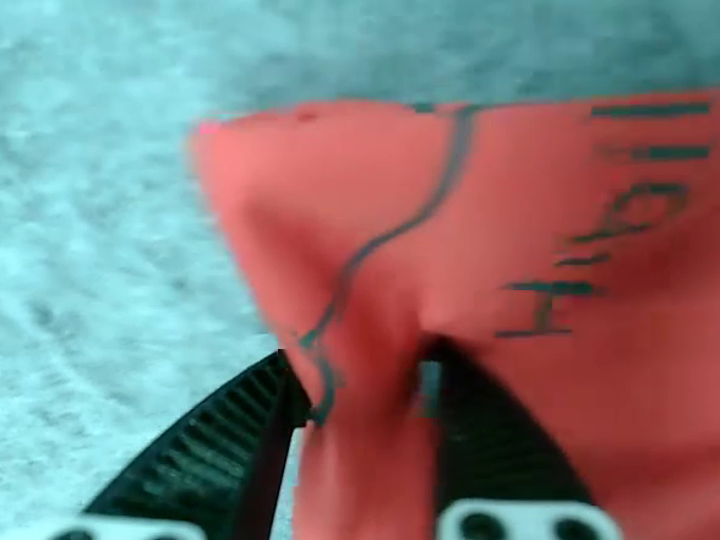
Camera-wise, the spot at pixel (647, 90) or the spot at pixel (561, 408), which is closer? the spot at pixel (647, 90)
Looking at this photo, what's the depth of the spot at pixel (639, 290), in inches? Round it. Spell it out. four inches
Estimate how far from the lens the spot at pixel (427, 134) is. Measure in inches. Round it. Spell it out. three inches
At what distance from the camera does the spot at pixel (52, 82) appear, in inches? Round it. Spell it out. three inches
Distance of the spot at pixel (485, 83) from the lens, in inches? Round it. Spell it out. three inches
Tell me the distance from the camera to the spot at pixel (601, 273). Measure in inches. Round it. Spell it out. four inches
